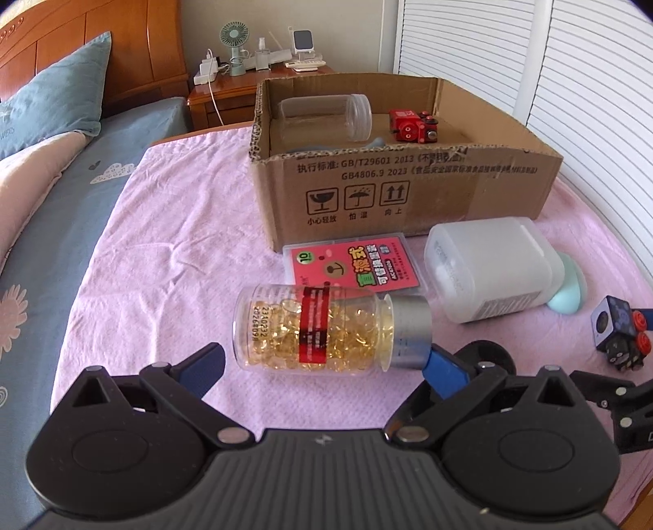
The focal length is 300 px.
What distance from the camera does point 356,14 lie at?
2.924ft

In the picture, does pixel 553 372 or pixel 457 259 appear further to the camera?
pixel 457 259

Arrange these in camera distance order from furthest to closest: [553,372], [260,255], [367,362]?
1. [260,255]
2. [367,362]
3. [553,372]

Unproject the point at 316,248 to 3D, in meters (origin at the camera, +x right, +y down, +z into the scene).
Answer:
(-0.004, -0.017, 0.204)

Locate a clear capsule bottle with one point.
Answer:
(314, 328)

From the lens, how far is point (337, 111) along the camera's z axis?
0.27 m

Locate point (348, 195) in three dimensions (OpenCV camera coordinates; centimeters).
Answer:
(1.6, -4.9, 18.5)

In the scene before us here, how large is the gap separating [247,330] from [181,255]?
4.78 inches

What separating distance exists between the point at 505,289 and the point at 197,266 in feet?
0.67

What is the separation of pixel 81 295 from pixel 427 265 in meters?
0.27

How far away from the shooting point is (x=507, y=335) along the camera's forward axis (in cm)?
16.7

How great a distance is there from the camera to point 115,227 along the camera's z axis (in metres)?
0.24

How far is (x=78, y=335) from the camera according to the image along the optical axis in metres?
0.17

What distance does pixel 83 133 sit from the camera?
572mm

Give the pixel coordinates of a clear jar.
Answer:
(327, 116)

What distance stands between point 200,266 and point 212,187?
0.10m

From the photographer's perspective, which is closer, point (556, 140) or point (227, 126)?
point (227, 126)

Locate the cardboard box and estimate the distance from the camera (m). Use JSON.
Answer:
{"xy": [408, 192], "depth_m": 0.191}

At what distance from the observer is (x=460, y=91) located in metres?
0.31

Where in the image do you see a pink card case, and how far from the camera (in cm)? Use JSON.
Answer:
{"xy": [355, 263], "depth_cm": 19.6}

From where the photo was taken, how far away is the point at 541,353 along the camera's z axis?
0.16 meters

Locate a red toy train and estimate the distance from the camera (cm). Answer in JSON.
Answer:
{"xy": [412, 126], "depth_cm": 28.3}
